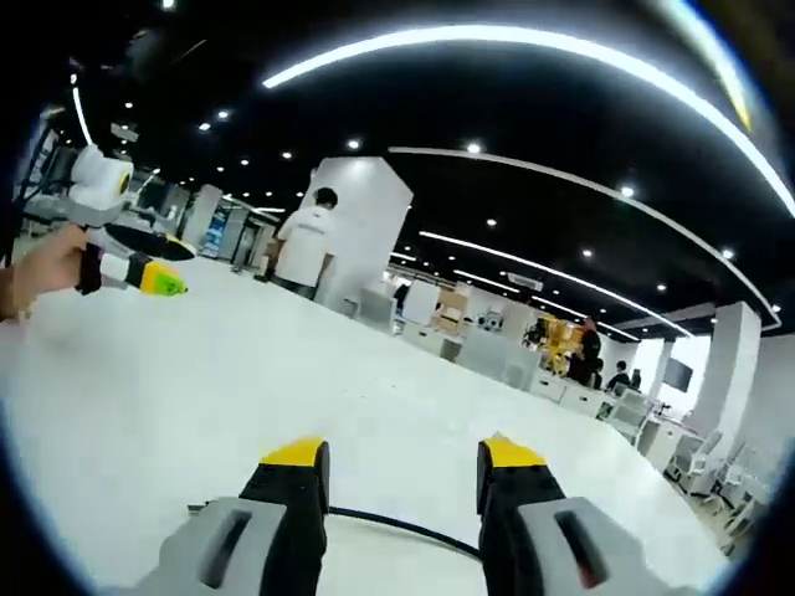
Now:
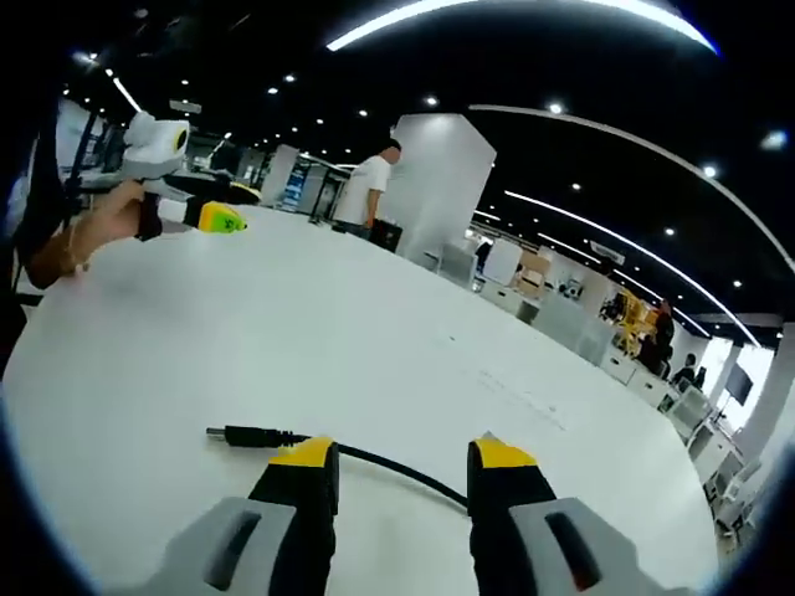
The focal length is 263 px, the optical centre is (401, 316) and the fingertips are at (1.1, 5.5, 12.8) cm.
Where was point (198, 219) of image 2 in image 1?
[140, 279]
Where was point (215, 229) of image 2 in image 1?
[157, 291]
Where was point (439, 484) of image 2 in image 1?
[405, 524]
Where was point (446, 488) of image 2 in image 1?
[415, 526]
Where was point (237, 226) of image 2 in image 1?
[179, 289]
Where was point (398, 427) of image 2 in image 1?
[349, 479]
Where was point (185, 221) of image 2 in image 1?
[127, 280]
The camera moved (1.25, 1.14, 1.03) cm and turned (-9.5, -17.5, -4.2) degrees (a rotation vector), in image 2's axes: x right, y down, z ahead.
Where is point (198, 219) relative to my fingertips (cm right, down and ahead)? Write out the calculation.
In image 1: (140, 279)
Lens distortion: too large to triangulate
Estimated depth ≈ 18.1 cm
Right of the camera ≈ -19.3 cm
Down from the camera ≈ -9.2 cm
From the fingertips = (right, down, depth) - fingertips = (-19.3, -9.2, 18.1) - (1.1, 5.5, 12.8) = (-20.4, -14.7, 5.3) cm
Between the fingers? no
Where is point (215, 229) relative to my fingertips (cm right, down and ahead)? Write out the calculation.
In image 1: (157, 291)
Lens distortion: too large to triangulate
Estimated depth ≈ 19.1 cm
Right of the camera ≈ -17.4 cm
Down from the camera ≈ -8.2 cm
From the fingertips = (right, down, depth) - fingertips = (-17.4, -8.2, 19.1) - (1.1, 5.5, 12.8) = (-18.5, -13.7, 6.3) cm
Between the fingers? no
